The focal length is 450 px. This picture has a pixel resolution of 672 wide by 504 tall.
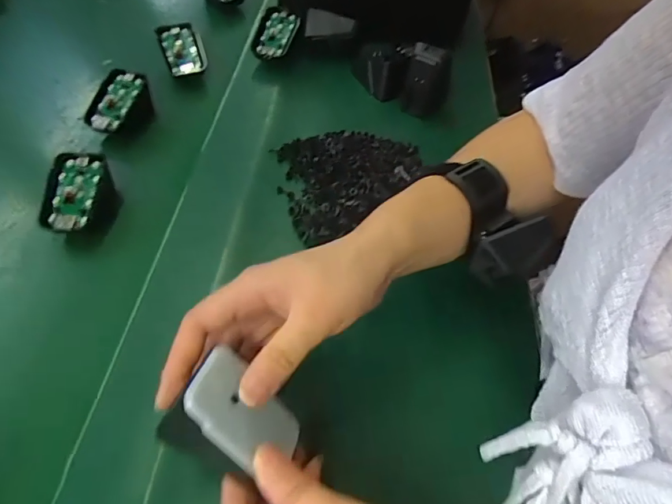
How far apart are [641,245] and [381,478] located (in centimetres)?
21.4

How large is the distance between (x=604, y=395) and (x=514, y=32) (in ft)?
2.84

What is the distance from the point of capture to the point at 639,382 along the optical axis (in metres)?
0.18

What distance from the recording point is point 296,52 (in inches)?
20.11

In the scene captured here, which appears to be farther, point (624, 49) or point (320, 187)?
point (320, 187)

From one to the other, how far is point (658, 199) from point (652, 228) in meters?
0.01

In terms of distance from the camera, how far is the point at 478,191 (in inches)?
11.98

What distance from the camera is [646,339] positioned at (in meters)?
0.17

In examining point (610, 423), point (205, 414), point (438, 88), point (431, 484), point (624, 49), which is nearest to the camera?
point (610, 423)

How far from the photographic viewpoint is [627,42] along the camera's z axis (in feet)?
0.85

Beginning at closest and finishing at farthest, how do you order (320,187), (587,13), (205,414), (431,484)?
(205,414) → (431,484) → (320,187) → (587,13)

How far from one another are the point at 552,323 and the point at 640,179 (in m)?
0.08

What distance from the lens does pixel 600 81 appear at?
0.27m

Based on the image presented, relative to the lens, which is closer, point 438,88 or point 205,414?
point 205,414

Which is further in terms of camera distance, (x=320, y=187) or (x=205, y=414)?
(x=320, y=187)

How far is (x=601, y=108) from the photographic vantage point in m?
0.28

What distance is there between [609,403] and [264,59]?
18.42 inches

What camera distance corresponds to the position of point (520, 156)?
1.125 ft

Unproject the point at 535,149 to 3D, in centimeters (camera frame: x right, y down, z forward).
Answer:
(15.1, -7.7, 34.3)

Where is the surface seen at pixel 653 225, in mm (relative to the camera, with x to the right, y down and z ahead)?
(124, -10, 177)

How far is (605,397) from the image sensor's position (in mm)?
169

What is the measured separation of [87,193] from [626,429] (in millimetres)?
387

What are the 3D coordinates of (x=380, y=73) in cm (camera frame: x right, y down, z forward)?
(4.7, -19.0, 48.3)
